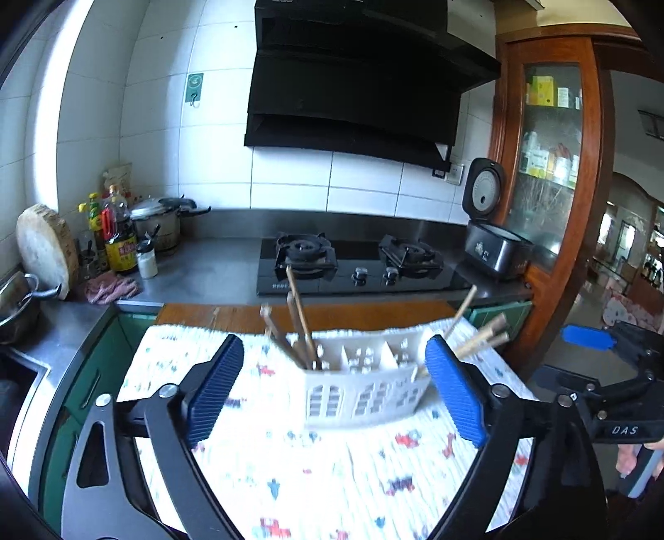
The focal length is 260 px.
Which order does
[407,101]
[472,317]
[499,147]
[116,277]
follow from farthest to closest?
1. [499,147]
2. [407,101]
3. [472,317]
4. [116,277]

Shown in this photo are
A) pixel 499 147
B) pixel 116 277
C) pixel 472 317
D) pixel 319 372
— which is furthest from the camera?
pixel 499 147

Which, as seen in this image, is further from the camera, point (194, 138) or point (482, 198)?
point (482, 198)

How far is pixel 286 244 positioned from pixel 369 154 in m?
0.502

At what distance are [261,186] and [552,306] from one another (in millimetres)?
1358

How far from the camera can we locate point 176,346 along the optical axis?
42.5 centimetres

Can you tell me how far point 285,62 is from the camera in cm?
69.9

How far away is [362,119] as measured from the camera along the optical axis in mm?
864

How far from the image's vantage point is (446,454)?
281 millimetres

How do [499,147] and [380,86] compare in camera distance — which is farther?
[499,147]

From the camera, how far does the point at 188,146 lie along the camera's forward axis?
839mm

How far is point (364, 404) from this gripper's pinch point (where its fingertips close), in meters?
0.227

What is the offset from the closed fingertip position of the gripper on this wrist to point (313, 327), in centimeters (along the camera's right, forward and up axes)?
(-4.6, 42.5, -9.6)

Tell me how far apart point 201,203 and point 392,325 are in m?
0.897

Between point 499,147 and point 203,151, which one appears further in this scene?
point 499,147

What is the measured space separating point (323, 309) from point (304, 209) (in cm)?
56.9

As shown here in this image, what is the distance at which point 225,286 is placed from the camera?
68.1 centimetres

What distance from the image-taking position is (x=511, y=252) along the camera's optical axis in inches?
33.80

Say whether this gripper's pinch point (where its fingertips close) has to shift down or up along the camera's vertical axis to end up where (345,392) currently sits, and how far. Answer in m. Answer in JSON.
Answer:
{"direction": "down", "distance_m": 0.113}

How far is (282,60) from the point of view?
2.271ft

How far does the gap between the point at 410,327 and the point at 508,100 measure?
1.307 metres

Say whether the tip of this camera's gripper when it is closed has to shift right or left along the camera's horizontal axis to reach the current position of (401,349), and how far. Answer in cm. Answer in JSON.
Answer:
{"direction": "right", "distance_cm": 9.8}

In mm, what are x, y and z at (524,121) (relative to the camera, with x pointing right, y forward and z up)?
(981, 880, 758)

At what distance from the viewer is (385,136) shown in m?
0.947

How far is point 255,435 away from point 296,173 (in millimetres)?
946

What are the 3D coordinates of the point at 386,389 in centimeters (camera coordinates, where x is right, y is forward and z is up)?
(6.5, 29.4, -15.3)

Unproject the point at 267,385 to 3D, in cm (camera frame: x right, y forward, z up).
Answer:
(-11.4, 38.9, -19.7)
